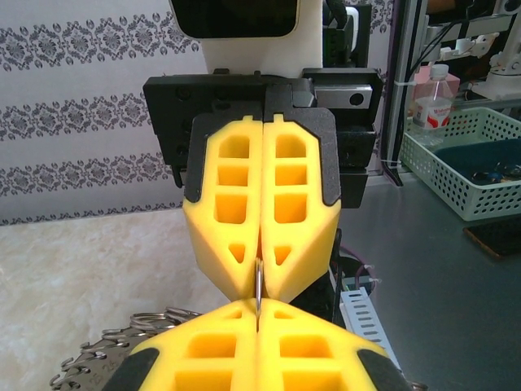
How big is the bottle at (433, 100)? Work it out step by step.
Real size: about 16.1 cm
Edge pixels: (424, 144), (442, 64)
Apparent size = sqrt((442 - 424)^2 + (144 - 64)^2) = 82 px
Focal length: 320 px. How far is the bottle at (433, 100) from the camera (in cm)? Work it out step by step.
Depth = focal length * real size / apparent size = 320 * 16.1 / 82 = 62.8 cm
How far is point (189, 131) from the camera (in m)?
0.146
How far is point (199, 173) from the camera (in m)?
0.108
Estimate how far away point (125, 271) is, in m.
0.556
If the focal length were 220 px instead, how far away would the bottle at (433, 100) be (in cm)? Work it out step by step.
Depth = focal length * real size / apparent size = 220 * 16.1 / 82 = 43.2 cm
